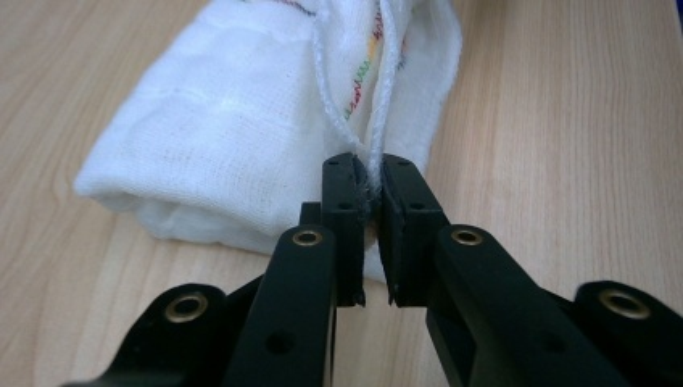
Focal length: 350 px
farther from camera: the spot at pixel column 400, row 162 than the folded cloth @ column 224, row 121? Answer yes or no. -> No
